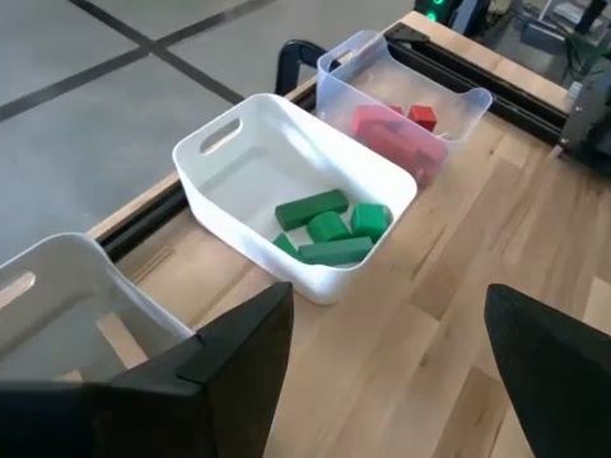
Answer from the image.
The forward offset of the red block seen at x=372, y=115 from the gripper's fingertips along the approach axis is 39.7 cm.
